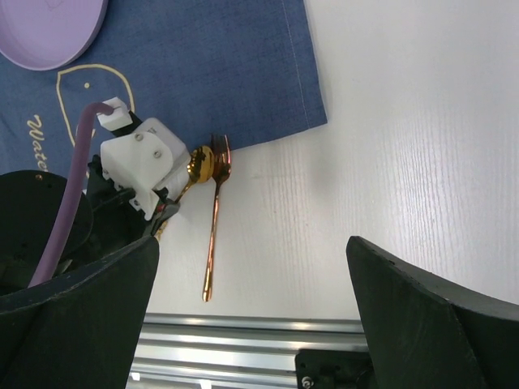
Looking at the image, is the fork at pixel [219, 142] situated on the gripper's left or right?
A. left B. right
A
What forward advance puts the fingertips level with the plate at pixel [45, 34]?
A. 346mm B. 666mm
A
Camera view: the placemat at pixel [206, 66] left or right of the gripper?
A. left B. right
A
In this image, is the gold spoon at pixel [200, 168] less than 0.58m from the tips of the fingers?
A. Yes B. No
A
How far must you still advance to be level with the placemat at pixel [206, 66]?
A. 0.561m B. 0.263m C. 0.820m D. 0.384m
B
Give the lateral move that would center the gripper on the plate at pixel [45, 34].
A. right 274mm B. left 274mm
B
